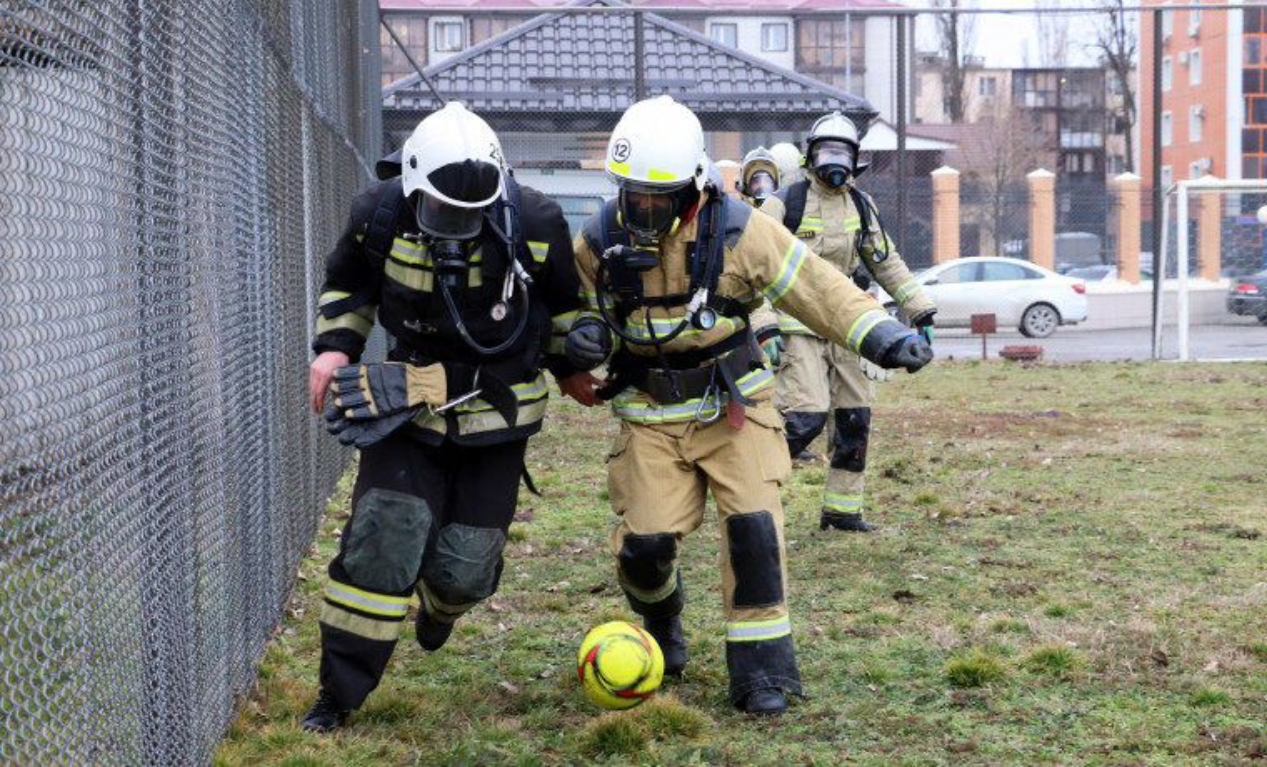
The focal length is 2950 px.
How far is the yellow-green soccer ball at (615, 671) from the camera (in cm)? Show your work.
Edges: (620, 620), (620, 710)
True size ≈ 28.0 cm
Size in pixels = 710 − 620 = 90 px
Depth = focal length × true size / size in pixels = 2950 × 28.0 / 90 = 917.8 cm
